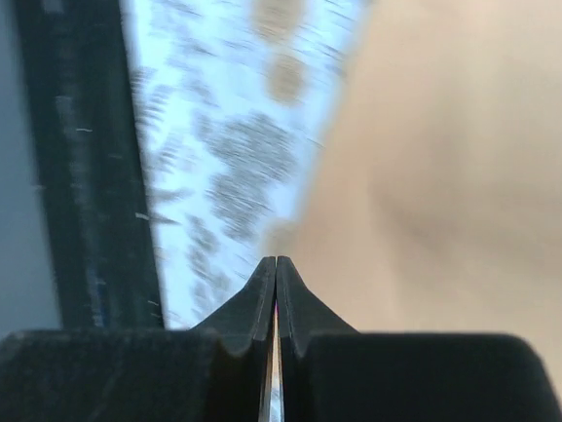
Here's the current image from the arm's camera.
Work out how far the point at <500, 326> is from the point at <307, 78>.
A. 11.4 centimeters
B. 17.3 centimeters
B. 17.3 centimeters

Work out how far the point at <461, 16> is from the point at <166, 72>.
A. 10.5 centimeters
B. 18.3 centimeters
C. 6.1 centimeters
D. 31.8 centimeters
B. 18.3 centimeters

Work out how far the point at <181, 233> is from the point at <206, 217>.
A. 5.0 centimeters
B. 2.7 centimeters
B. 2.7 centimeters

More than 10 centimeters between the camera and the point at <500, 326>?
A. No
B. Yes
B. Yes

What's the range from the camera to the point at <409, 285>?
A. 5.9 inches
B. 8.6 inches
B. 8.6 inches

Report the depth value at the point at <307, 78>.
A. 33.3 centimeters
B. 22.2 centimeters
B. 22.2 centimeters

